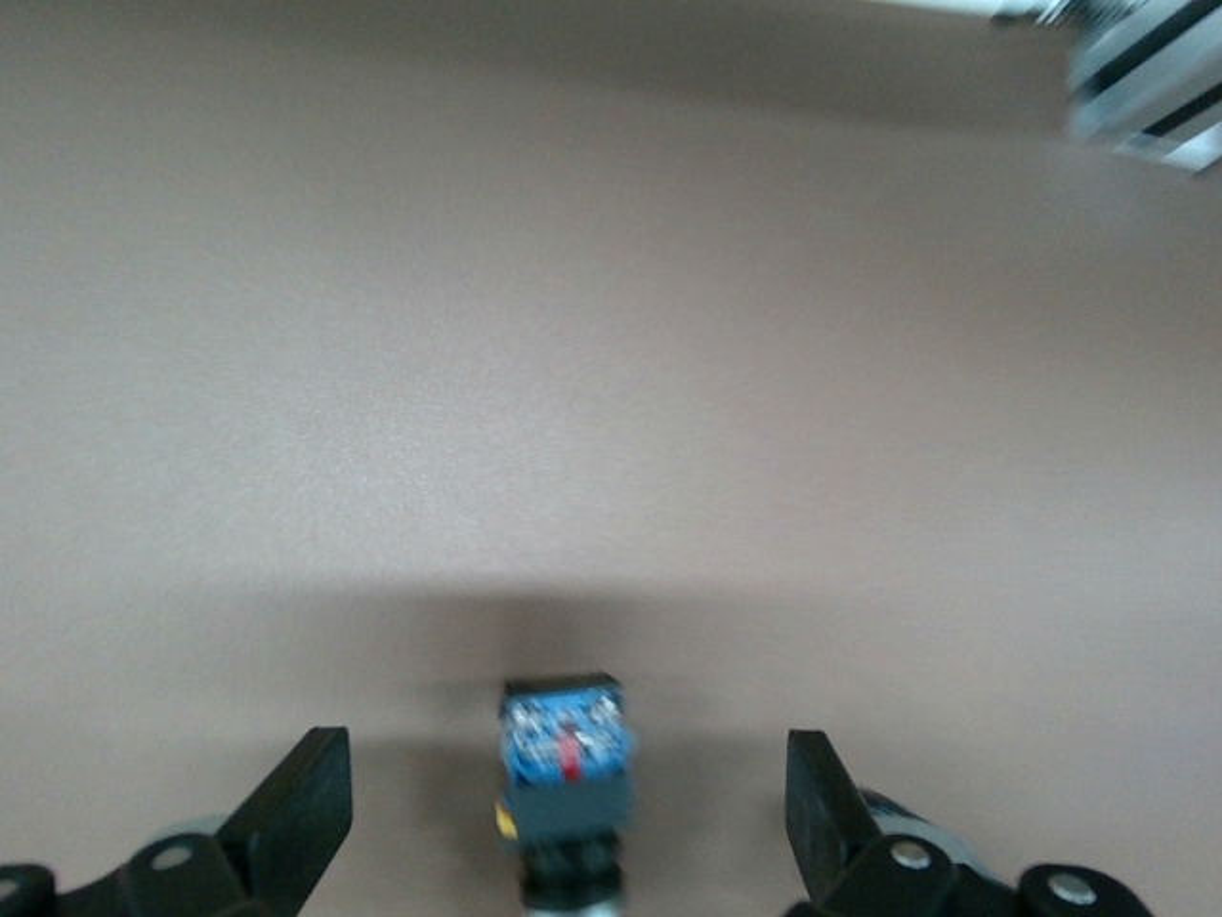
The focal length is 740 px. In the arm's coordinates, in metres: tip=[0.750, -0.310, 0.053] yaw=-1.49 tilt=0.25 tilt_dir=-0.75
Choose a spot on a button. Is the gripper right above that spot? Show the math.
Button: at (564, 755)
Where the gripper would land: (551, 698)
Error right in the picture ≈ 0.004 m
Error up in the picture ≈ -0.015 m
Picture right, in the arm's axes = (cos(yaw), sin(yaw)) = (cos(-1.49), sin(-1.49)) = (0.081, -0.997)
Picture up, in the arm's axes = (-sin(yaw), cos(yaw)) = (0.997, 0.081)
Move = error right × picture right + error up × picture up = 0.004 × (0.081, -0.997) + (-0.015) × (0.997, 0.081) = (-0.015, -0.005) m
Goal = tip + move = (0.750, -0.310) + (-0.015, -0.005) = (0.735, -0.315) m
Length of the move = √((-0.015)² + (-0.005)²) = 0.016 m
Lined up (within 0.02 m)? 0.016 < 0.02, so yes
